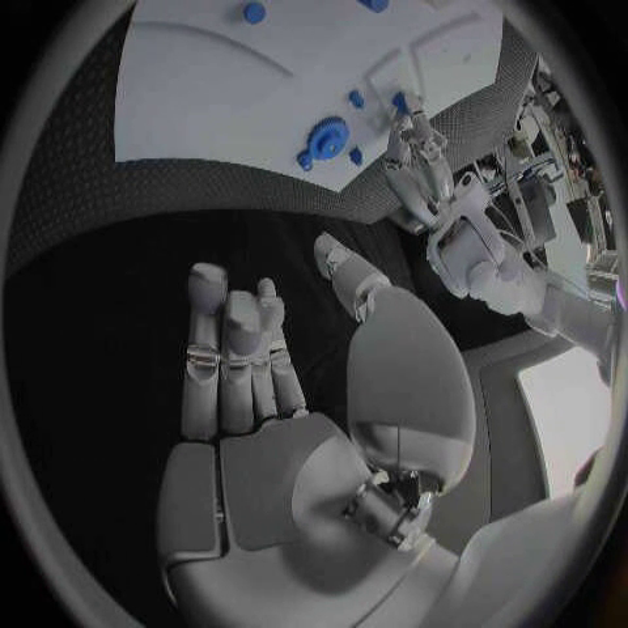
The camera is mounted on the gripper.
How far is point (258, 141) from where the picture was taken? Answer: 17.0 centimetres
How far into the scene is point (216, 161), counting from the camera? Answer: 16.6 centimetres
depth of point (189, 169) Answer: 15.2 centimetres
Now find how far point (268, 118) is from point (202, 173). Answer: 9.7 centimetres
